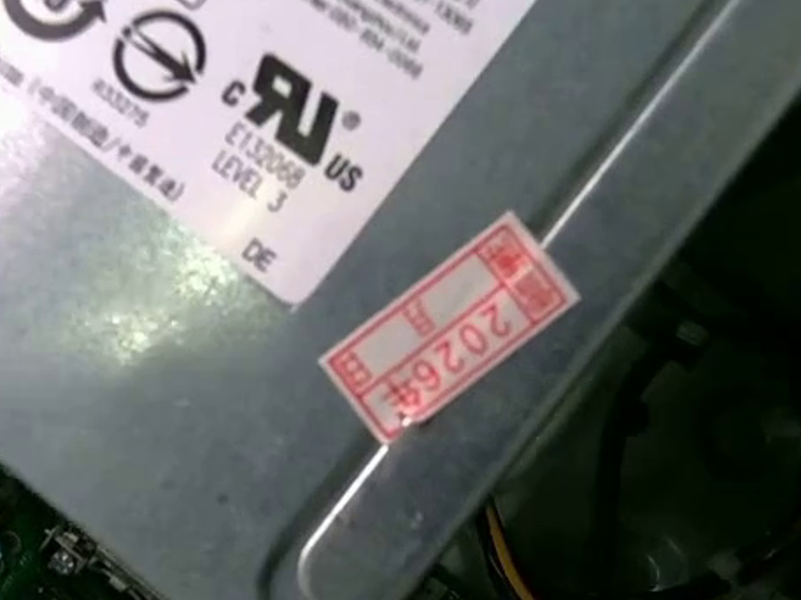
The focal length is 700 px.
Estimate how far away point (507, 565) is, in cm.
16.1
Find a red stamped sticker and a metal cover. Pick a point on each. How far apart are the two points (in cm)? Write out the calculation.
Red stamped sticker: pixel (498, 292), depth ≈ 4.2 cm
Metal cover: pixel (100, 351), depth ≈ 4.3 cm
Difference in the image plane ≈ 2.5 cm
Depth difference = 4.3 − 4.2 = 0.1 cm
Total distance = √(difference in the image plane² + depth difference²) = √(2.5² + 0.1²) = 2.5 cm
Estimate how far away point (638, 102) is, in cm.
4.2
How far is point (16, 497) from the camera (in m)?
0.188
